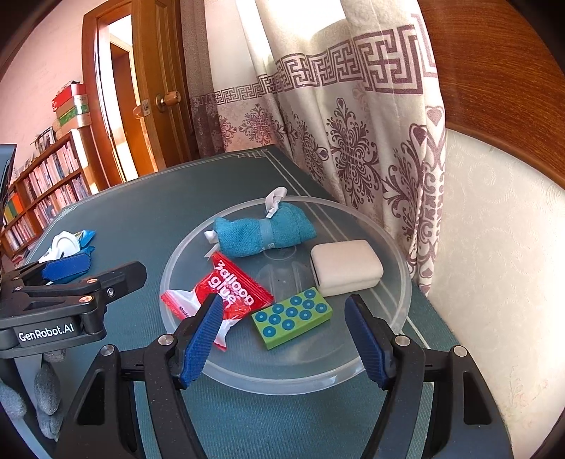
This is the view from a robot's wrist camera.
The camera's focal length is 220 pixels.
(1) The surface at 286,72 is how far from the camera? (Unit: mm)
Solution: Estimated at 219 mm.
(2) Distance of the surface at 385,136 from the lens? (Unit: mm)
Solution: Maybe 153 mm.
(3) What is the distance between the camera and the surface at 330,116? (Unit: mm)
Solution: Approximately 256 mm.
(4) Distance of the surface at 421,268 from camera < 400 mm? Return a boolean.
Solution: True
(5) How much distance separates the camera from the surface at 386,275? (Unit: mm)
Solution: It's roughly 194 mm from the lens.
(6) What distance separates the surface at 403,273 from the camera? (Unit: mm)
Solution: Estimated at 169 mm.
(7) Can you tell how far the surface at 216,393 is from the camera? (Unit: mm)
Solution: 127 mm.
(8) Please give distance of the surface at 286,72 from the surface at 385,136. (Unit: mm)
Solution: It's about 167 mm.
